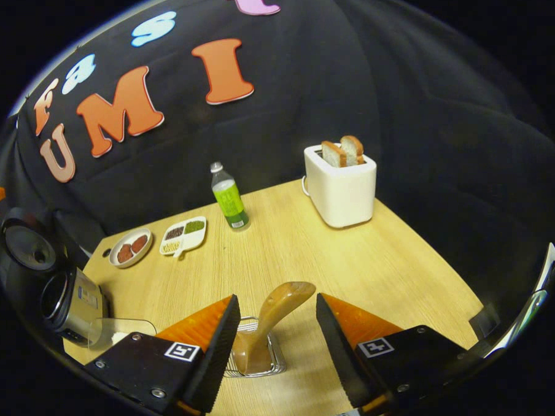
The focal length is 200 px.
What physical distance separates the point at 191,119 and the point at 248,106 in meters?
0.201

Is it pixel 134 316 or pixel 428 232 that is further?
pixel 428 232

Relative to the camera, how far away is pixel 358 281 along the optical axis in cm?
30.7

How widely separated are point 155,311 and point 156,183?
1.788ft

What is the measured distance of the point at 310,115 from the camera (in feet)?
2.096

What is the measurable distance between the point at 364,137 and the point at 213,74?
0.641 m

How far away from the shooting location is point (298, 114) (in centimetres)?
63.0

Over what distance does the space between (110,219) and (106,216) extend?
0.029 metres

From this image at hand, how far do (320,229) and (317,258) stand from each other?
0.098 metres

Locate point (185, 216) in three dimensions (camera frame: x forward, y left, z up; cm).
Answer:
(68.3, 34.6, -3.4)

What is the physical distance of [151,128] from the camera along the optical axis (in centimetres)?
54.3

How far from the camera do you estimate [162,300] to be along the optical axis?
34.7 cm

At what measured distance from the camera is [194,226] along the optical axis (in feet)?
1.877

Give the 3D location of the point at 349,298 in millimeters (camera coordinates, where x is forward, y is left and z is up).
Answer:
(281, -120, -170)

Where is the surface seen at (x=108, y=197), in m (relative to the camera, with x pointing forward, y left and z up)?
(0.624, 0.735, 0.059)

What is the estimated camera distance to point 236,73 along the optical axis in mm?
507

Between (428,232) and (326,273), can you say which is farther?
(428,232)

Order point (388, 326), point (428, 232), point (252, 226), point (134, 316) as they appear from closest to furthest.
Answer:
point (388, 326) → point (134, 316) → point (252, 226) → point (428, 232)

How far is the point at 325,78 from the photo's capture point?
1.846ft

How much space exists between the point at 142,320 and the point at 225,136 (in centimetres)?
67.2

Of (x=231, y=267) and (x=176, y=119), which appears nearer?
(x=231, y=267)

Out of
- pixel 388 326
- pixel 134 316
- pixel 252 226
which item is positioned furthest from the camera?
pixel 252 226

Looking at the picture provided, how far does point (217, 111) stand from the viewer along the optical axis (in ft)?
1.876
